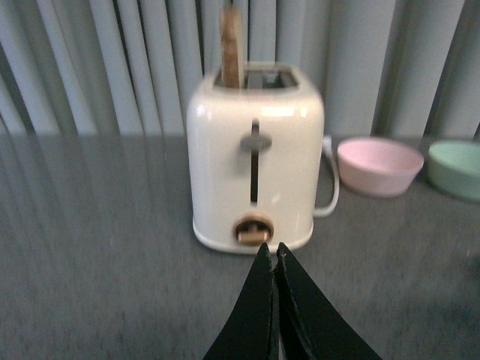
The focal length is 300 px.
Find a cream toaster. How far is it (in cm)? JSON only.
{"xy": [256, 135], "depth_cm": 23.0}
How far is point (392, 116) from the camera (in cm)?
63.7
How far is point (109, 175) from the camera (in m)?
0.487
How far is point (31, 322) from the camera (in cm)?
25.2
